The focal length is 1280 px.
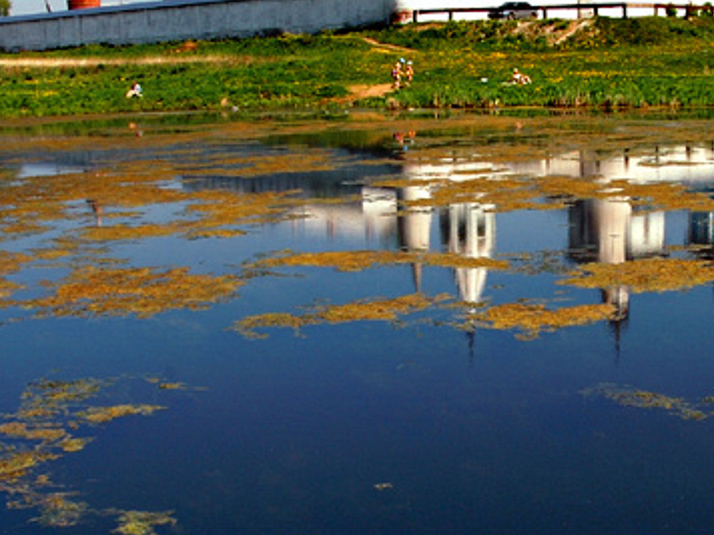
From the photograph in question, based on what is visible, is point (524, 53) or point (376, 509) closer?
point (376, 509)

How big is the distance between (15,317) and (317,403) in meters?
3.34

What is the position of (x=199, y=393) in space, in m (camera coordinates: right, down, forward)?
(-0.86, 0.70, 7.27)

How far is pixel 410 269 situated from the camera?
10506mm

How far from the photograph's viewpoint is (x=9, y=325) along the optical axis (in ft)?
30.1

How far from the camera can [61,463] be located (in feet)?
20.5

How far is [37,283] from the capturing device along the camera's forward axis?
35.0 feet

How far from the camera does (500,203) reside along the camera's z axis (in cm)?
1410

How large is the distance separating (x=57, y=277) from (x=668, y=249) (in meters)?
5.12

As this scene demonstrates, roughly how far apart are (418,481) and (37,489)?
171 centimetres

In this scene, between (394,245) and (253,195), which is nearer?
(394,245)

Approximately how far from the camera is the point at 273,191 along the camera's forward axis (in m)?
16.1

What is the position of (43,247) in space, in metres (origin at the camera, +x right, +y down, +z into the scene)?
(-2.89, -0.18, 12.44)

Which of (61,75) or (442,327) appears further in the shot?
(61,75)

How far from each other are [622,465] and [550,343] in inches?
90.1

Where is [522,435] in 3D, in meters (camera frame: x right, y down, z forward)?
(0.81, 0.82, 6.20)

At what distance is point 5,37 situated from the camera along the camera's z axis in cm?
7587

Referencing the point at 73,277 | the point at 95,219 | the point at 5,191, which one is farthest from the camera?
the point at 5,191

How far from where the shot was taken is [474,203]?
1420 centimetres

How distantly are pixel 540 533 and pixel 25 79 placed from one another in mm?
51362

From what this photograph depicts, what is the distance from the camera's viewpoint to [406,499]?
548cm

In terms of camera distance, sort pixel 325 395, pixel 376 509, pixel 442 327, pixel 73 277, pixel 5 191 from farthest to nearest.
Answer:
pixel 5 191, pixel 73 277, pixel 442 327, pixel 325 395, pixel 376 509

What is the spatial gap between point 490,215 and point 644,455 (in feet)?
25.0
